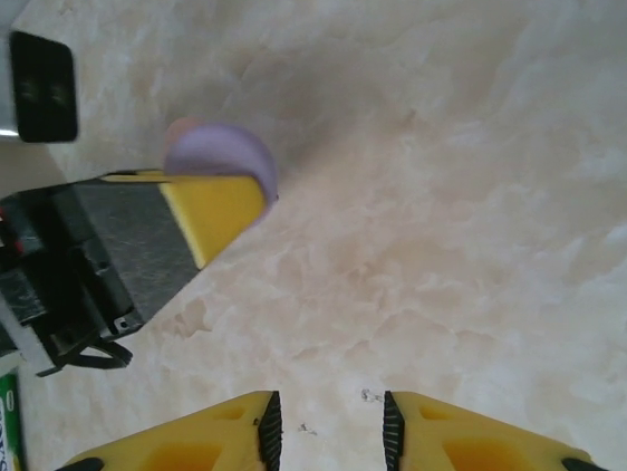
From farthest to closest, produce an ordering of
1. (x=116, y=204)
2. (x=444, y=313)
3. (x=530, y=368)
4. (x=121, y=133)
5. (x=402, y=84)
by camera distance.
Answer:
(x=121, y=133) > (x=402, y=84) > (x=444, y=313) > (x=530, y=368) > (x=116, y=204)

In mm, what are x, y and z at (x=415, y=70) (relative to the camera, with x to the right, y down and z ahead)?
(55, -88, 236)

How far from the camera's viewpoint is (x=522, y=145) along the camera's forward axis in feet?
0.658

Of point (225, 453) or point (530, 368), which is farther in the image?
point (530, 368)

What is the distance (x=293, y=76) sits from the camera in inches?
11.37

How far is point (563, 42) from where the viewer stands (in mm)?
191

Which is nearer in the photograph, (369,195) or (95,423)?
(369,195)

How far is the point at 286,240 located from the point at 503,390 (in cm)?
15.4

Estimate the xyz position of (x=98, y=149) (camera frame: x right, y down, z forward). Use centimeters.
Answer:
(-21.3, -8.6, 44.3)

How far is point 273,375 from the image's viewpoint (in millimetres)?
288

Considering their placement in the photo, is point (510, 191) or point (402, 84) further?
point (402, 84)

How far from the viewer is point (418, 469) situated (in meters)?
0.060

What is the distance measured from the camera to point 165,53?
0.378 m

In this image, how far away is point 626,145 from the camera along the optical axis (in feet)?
0.575

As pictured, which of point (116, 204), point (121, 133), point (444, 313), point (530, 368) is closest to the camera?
point (116, 204)

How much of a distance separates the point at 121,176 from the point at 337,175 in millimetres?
126

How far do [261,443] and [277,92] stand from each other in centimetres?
26.0

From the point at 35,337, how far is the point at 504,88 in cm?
22.6

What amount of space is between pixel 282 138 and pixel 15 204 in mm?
164

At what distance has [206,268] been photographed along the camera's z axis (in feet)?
1.096

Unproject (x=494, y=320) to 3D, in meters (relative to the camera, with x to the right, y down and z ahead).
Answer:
(0.086, 0.041, 0.204)

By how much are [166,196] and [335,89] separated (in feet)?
0.477

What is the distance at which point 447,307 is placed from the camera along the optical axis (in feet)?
0.717
